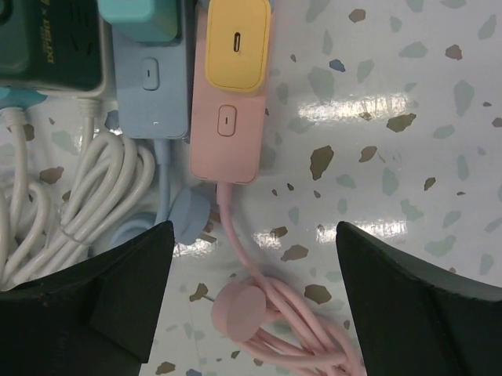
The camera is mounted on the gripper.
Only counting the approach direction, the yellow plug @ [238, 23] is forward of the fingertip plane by 60 mm.
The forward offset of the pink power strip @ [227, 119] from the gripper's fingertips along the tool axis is 69 mm.
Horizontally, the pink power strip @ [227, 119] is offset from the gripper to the left.
